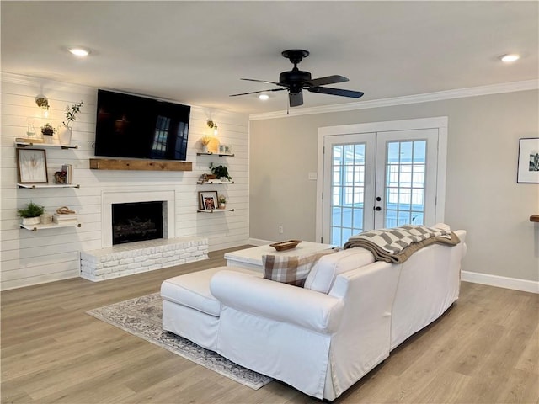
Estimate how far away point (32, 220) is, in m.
4.430
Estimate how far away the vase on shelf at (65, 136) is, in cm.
467.6
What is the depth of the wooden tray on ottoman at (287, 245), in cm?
412.5
